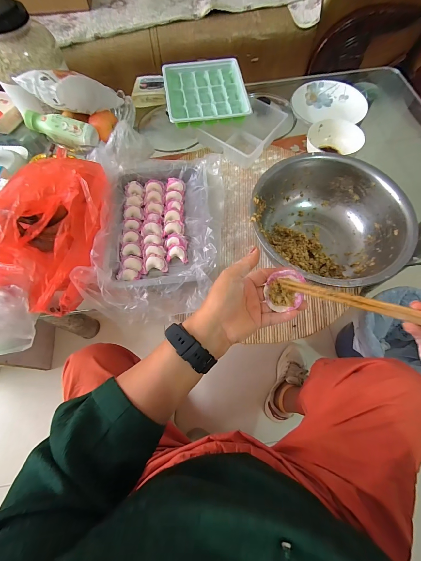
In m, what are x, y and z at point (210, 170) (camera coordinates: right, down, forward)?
(0.000, -0.243, 0.554)

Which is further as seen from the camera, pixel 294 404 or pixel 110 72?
pixel 110 72

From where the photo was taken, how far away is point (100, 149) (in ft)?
1.869

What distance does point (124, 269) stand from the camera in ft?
1.651

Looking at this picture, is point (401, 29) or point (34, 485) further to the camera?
point (401, 29)

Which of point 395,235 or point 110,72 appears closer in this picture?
point 395,235

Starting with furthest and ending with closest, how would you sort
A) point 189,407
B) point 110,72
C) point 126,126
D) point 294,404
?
point 110,72
point 189,407
point 294,404
point 126,126

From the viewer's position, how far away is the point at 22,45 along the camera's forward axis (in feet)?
1.852

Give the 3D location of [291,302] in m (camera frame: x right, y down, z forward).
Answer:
(0.105, 0.029, 0.328)

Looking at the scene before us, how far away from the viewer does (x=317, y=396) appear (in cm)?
52.1

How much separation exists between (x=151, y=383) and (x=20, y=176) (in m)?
0.497

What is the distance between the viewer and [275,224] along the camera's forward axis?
56.1 cm

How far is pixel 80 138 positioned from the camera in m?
0.572

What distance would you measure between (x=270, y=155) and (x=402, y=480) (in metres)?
0.682

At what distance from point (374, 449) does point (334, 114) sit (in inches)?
31.07

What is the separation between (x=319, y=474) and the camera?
15.23 inches

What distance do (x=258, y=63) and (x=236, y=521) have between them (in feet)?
4.743

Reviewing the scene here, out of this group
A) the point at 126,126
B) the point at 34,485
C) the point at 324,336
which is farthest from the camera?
the point at 324,336

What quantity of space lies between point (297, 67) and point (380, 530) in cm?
148.6

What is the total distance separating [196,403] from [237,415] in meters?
0.137

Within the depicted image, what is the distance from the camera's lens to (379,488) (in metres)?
0.355

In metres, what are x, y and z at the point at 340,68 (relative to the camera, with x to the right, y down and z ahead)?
(0.577, -0.945, 1.119)

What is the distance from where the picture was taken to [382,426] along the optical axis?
15.21 inches
